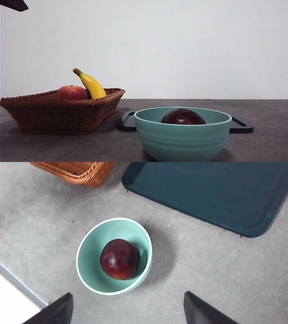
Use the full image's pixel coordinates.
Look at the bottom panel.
How much approach distance remains between the fingertips and the bowl at pixel (88, 271), in millimeters? Roughly is fine. -> 223mm
What side-to-side motion aligns the claw with the plum at pixel (120, 259), in millimeters? Roughly is fine. -> 11mm left
How far across, left or right, is the bowl at pixel (88, 271) from the jaws, in millimeters? Roughly is fine. -> 63mm left
Determine the axial distance between the fingertips and the plum at pixel (120, 259). (Unit: millimeters) Roughly is fine. -> 197mm
